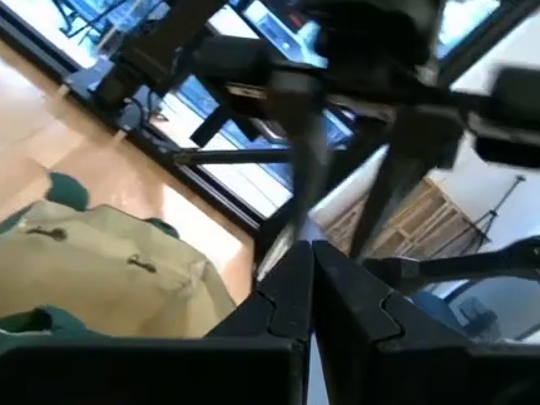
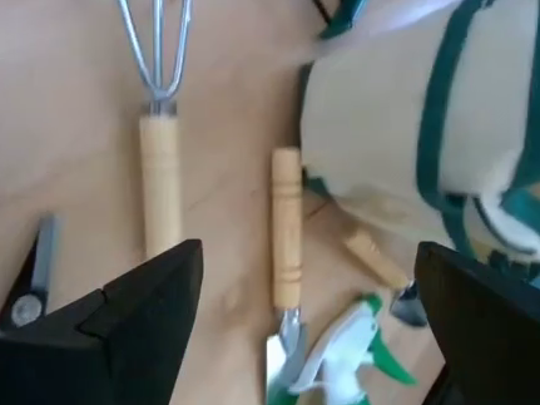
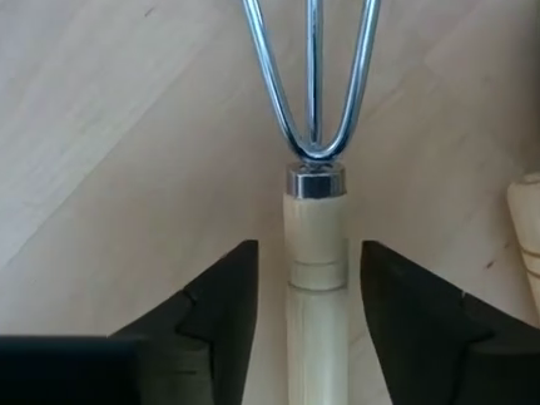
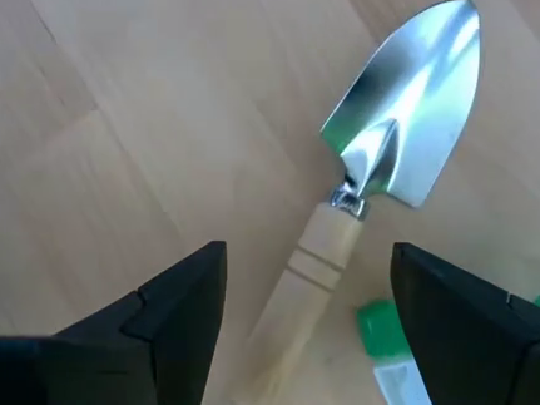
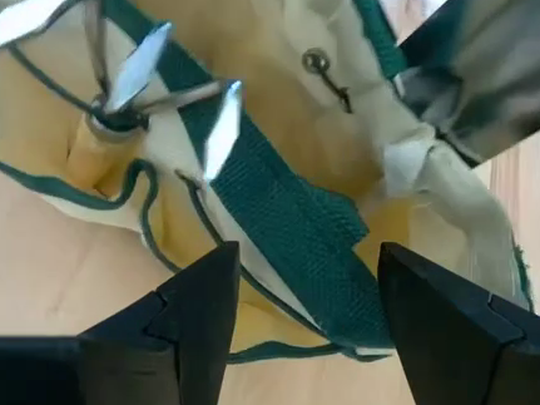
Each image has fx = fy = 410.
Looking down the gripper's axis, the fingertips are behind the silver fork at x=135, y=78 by 1.1 cm.
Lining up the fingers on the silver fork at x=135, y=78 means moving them 4.5 cm to the left and 4.6 cm up.
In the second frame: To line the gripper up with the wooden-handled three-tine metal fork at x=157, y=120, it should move 6.1 cm to the left and 2.1 cm up.
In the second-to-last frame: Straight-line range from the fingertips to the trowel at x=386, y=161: 4.3 cm.
